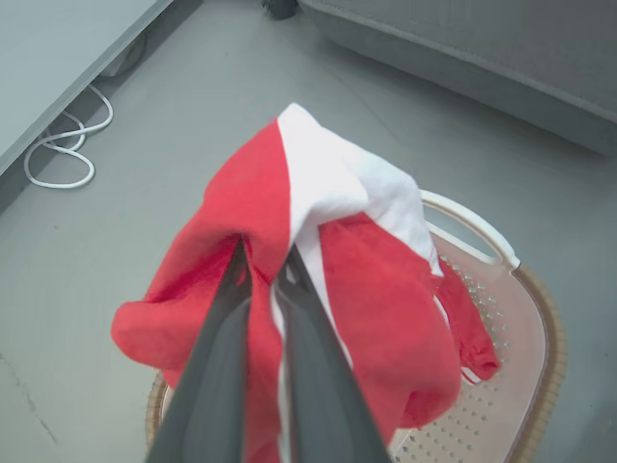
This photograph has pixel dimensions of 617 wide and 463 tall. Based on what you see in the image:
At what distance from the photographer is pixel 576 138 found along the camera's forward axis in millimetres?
385

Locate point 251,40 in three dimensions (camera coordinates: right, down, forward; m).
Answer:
(-0.105, -0.357, 0.561)

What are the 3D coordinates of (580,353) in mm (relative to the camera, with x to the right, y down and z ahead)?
(296, 133, 364)

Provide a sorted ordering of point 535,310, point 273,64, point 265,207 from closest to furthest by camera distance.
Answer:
point 265,207 → point 535,310 → point 273,64

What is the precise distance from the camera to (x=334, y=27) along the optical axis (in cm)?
44.0

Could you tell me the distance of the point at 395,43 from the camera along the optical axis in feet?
1.31

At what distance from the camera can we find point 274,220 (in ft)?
0.25

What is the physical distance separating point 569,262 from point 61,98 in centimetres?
75.1

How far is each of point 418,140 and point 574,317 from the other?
0.934 ft

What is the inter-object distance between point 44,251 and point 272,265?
1.803ft

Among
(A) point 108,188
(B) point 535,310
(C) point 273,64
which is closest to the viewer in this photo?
(B) point 535,310

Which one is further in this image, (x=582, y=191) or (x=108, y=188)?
(x=108, y=188)

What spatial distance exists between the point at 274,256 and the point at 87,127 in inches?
24.51

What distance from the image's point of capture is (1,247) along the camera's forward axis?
0.45 m

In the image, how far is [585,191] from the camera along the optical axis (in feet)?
1.39

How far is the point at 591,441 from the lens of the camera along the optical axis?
1.107 ft

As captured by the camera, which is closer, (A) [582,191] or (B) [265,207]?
(B) [265,207]

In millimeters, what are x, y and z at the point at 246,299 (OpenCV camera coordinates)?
(-14, 16, 71)

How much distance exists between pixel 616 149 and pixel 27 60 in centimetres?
75.3

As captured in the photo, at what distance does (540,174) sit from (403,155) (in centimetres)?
17.4

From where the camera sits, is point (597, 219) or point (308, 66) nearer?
point (597, 219)

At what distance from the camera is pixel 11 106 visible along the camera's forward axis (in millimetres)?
393

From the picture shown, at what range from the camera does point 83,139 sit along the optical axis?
50.8 cm
